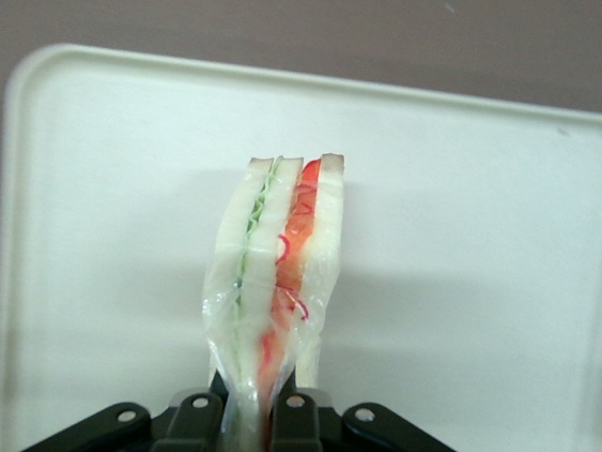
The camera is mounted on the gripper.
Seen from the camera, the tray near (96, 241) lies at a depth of 24 cm.
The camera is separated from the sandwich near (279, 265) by 13 cm.
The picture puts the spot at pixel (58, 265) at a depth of 24 cm.
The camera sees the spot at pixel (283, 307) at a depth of 13 cm.
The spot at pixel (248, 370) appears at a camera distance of 12 cm.
